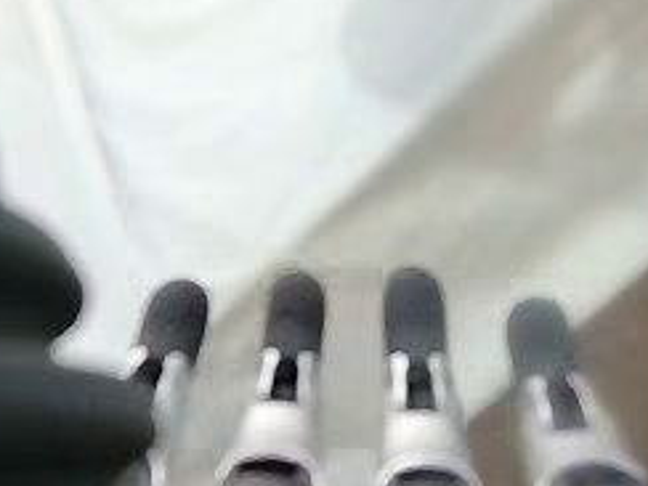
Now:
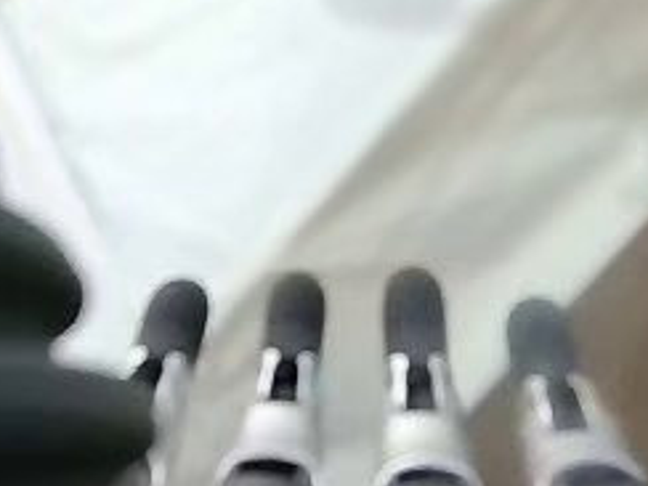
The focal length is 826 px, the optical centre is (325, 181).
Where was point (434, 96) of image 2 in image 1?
[460, 110]
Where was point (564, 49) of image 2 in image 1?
[595, 75]
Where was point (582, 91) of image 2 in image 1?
[609, 119]
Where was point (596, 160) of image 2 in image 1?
[616, 189]
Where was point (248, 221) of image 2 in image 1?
[266, 212]
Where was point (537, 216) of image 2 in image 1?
[552, 238]
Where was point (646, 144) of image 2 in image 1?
out of view
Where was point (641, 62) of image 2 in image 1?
out of view
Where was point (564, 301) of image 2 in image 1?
[570, 325]
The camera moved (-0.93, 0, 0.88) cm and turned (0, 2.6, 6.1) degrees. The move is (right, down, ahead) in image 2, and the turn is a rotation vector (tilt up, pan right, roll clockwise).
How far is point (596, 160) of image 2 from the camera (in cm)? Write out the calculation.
In image 1: (616, 189)
Lens distortion: small
Corrected for the turn = (616, 189) rotated by (0, -2.6, -6.1) degrees = (574, 160)
Shift in x = 574 - 596 = -22 px
Pixels from centre = 574 - 325 = 249 px
Depth = (focal length × move right - pixels from centre × move ahead) / shift = (826 × (-0.93) - 249 × 0.88) / (-22) = (-768.18 - 219.12) / (-22) = -987.3 / (-22) = 44.9 cm
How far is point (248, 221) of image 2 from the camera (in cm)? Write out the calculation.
In image 1: (266, 212)
Lens distortion: small
Corrected for the turn = (266, 212) rotated by (0, -2.6, -6.1) degrees = (232, 220)
Shift in x = 232 - 248 = -16 px
Pixels from centre = 232 - 325 = -93 px
Depth = (focal length × move right - pixels from centre × move ahead) / shift = (826 × (-0.93) - (-93) × 0.88) / (-16) = (-768.18 - (-81.84)) / (-16) = -686.34 / (-16) = 42.9 cm
